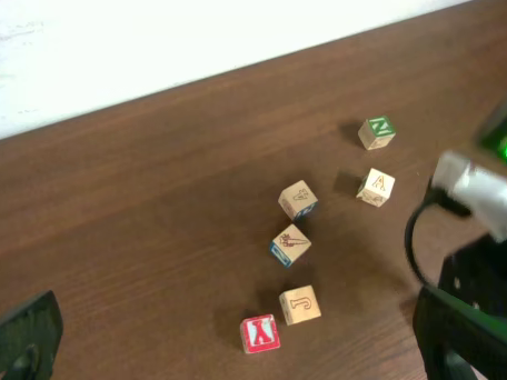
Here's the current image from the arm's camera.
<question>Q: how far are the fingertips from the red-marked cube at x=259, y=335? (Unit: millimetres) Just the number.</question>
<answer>268</answer>
